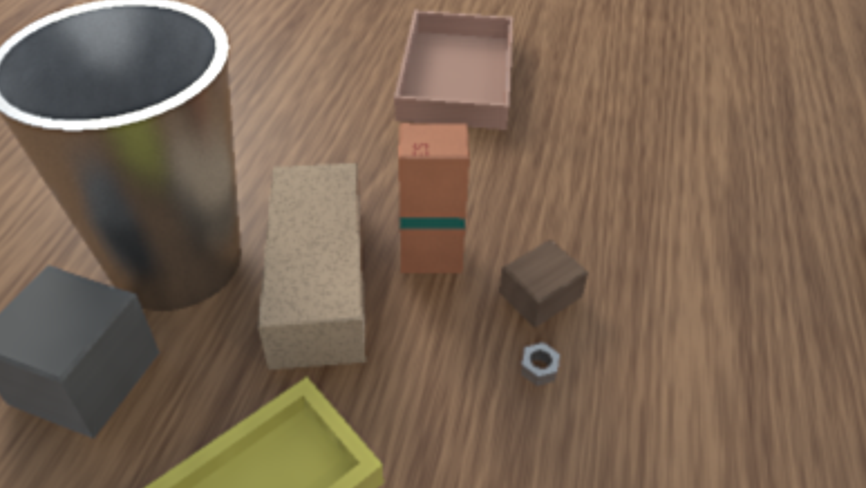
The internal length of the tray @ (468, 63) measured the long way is 3.2 inches.
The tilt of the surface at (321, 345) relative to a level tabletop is 90°.
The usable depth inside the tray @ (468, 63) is 0.5 inches.
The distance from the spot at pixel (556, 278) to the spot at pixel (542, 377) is 1.5 inches.
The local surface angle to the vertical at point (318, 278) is 90°.
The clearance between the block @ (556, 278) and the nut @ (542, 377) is 0.4 inches.
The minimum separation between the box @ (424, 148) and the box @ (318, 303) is 0.6 inches.
